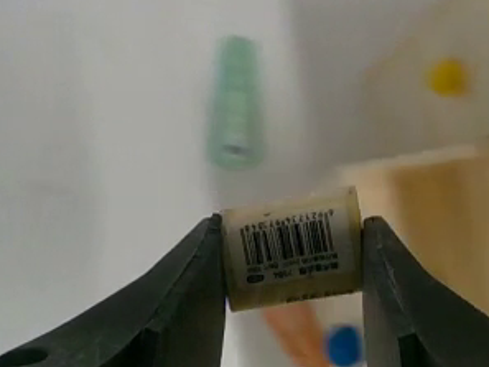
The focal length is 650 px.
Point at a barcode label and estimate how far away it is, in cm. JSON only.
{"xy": [295, 247], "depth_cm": 13.4}
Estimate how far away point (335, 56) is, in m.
0.440
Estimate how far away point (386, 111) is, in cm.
38.0
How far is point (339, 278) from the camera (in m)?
0.136
